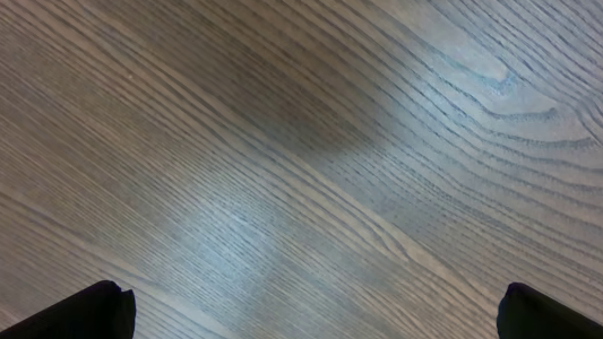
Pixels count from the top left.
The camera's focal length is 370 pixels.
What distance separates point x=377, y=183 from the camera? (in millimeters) 252 millimeters
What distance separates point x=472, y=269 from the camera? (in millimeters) 264 millimeters
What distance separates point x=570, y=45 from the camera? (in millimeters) 211 millimeters
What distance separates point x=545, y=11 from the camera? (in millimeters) 207 millimeters
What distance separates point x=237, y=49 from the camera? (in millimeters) 236 millimeters
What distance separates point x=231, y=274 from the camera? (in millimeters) 292 millimeters
